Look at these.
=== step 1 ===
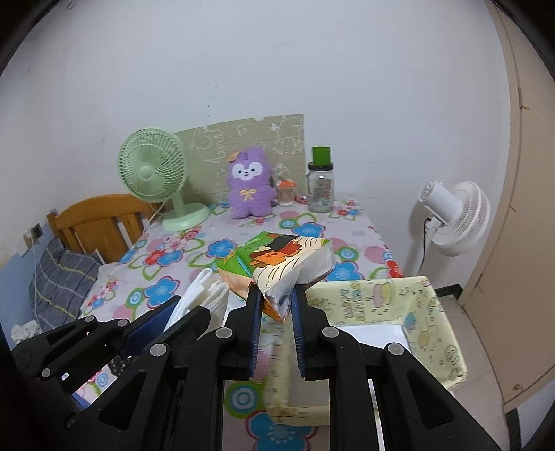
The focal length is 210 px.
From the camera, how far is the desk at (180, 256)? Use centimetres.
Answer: Roughly 49.6 cm from the viewpoint.
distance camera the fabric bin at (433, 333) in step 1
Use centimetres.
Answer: Somewhere near 18.1 cm.
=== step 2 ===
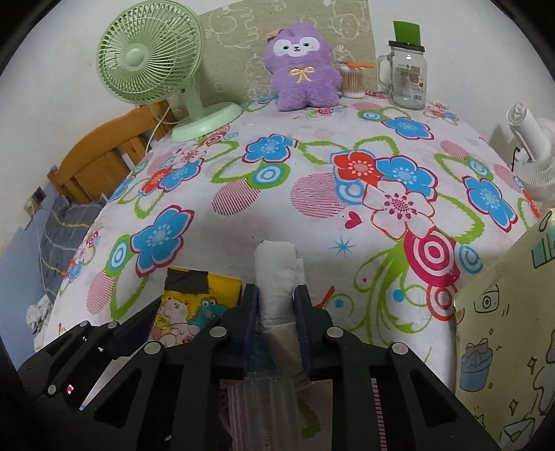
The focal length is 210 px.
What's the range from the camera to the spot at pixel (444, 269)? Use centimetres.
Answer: Roughly 12.1 cm.
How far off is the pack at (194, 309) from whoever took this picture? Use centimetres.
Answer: 11.7 cm from the camera.
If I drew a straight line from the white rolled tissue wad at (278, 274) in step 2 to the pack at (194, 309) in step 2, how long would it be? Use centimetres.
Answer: That's roughly 5.5 cm.
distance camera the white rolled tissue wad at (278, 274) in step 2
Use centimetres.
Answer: It's roughly 12.7 cm from the lens.
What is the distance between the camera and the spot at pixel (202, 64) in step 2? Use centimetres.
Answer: The depth is 38.4 cm.
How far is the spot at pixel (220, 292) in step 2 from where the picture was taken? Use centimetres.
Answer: Close to 12.8 cm.
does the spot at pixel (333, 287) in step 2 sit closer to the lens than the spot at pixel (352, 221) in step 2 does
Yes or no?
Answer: yes
